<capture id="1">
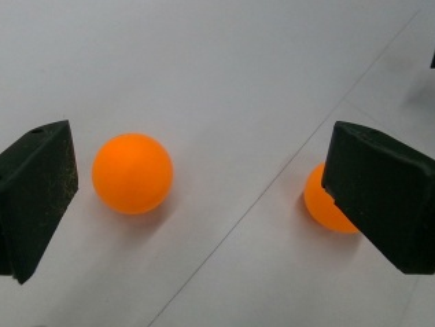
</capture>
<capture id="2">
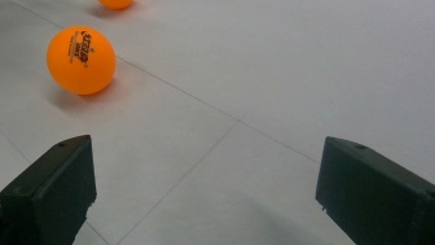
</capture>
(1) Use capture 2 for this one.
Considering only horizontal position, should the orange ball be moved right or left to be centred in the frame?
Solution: Right.
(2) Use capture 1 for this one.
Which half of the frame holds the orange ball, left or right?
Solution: Left.
